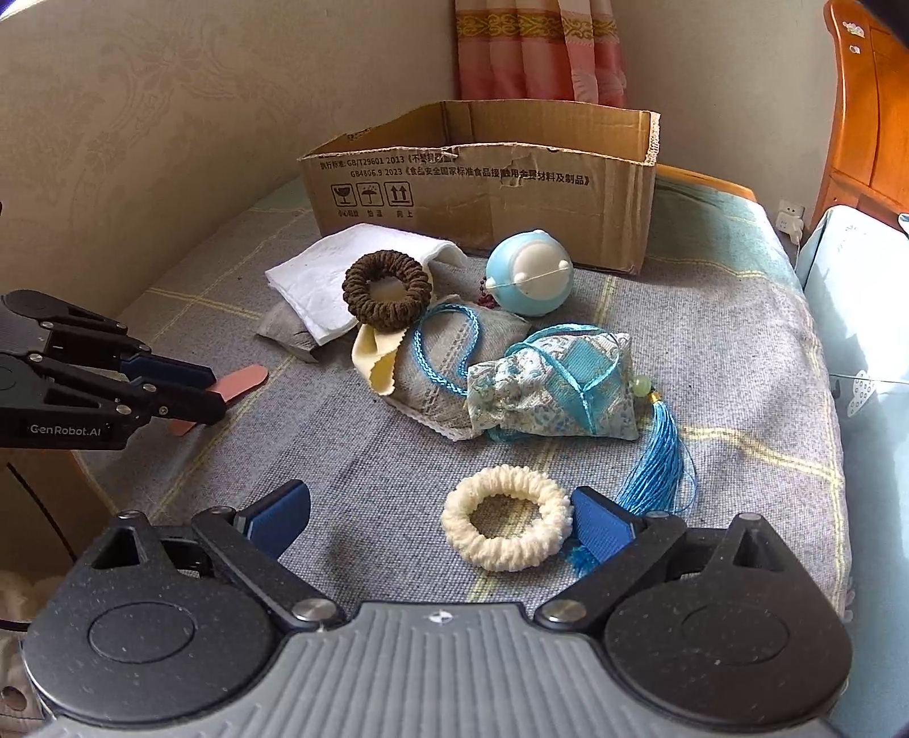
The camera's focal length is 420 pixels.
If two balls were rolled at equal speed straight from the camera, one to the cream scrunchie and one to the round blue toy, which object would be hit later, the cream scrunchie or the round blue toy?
the round blue toy
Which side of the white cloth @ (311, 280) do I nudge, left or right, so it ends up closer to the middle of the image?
left
